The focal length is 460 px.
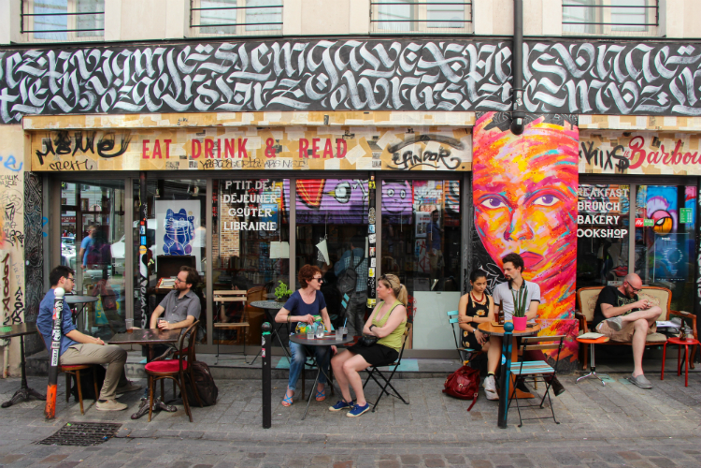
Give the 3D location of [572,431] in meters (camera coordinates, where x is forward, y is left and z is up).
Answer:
(4.61, -2.21, -1.96)

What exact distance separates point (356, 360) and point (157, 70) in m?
4.93

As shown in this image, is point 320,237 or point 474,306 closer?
point 474,306

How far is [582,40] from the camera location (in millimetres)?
6336

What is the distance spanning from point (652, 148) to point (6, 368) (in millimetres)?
9588

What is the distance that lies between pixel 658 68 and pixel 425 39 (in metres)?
3.21

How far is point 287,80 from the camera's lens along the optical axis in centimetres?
646

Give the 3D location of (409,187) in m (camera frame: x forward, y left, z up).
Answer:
(6.80, -0.87, 0.68)

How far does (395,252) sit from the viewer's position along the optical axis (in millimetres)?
6812

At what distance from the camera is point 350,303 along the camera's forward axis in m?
6.88

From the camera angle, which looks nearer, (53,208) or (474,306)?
(474,306)

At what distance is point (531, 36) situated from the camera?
6.36 m

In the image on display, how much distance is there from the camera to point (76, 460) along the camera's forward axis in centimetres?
409

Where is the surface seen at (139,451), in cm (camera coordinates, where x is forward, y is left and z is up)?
(427, 194, -200)

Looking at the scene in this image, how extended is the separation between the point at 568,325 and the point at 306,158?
4266 mm

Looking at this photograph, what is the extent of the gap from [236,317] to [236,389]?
4.46 feet

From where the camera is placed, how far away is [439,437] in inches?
177

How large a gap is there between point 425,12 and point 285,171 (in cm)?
308

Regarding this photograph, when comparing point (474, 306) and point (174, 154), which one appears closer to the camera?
point (474, 306)

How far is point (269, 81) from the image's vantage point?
6473 mm

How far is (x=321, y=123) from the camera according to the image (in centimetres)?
638
